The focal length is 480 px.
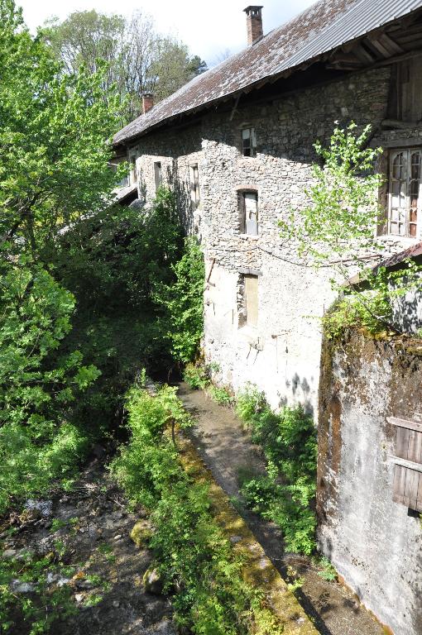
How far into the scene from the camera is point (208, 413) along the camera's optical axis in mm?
11359

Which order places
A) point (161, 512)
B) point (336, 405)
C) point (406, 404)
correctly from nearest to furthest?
point (406, 404), point (336, 405), point (161, 512)

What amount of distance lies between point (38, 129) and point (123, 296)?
5135mm

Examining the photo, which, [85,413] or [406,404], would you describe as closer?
[406,404]

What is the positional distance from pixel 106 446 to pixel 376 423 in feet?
23.2

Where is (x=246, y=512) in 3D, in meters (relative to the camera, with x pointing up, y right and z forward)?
(-3.28, 0.59, 8.06)

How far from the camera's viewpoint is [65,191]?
37.1 feet

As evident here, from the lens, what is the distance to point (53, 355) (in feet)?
36.1

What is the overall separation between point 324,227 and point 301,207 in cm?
279

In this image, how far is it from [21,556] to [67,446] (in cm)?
258

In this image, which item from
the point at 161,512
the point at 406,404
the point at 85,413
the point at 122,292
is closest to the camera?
the point at 406,404

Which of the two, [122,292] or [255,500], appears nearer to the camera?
[255,500]

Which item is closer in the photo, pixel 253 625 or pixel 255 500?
pixel 253 625

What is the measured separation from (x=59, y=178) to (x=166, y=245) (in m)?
4.11

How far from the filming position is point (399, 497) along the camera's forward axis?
532 centimetres

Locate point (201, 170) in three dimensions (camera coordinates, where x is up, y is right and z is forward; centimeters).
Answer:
(371, -24, 1211)

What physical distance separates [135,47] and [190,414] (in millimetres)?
30476

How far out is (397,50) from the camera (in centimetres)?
673

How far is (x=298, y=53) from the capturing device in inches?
307

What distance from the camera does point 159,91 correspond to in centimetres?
3319

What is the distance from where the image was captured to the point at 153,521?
8.28m

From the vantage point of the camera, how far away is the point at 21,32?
1081 cm

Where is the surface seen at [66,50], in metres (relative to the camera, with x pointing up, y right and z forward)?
(17.17, -9.26, 30.77)
